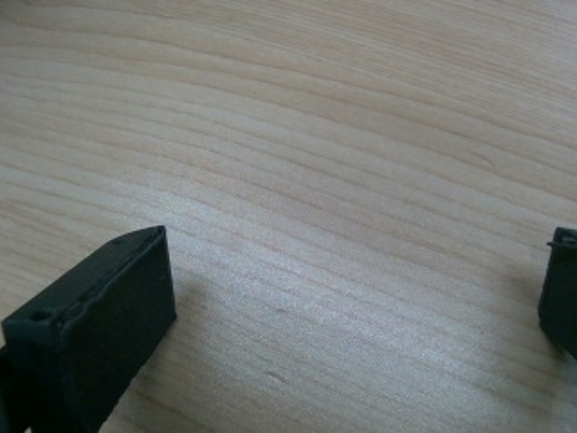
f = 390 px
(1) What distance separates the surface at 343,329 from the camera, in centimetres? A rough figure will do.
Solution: 9 centimetres
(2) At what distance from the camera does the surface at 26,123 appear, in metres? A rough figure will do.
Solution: 0.13 metres
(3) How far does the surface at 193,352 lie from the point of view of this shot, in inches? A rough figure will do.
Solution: 4 inches
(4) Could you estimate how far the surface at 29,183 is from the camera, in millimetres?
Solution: 122 millimetres
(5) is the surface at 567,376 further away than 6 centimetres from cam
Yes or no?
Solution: yes
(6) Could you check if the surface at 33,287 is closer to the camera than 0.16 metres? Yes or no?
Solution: yes
